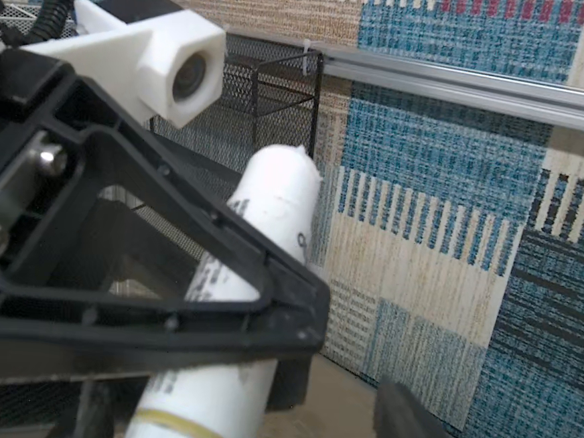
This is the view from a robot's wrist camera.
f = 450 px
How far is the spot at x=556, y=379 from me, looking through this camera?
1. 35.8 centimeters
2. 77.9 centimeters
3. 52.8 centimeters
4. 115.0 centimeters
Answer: 3. 52.8 centimeters
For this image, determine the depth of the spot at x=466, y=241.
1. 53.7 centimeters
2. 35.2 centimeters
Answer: 1. 53.7 centimeters
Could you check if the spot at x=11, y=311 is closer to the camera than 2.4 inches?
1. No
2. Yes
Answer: 1. No
